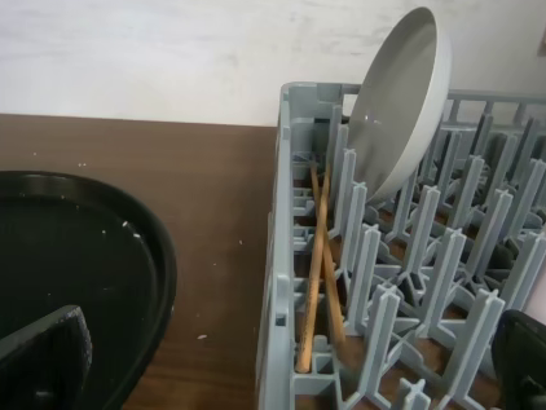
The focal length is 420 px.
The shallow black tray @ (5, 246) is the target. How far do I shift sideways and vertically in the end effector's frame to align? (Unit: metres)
left by 0.244 metres / down by 0.135 metres

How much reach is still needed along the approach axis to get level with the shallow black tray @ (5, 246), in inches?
9.1 inches

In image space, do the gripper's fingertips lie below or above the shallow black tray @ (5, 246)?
below

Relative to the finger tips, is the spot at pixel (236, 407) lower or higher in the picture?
lower

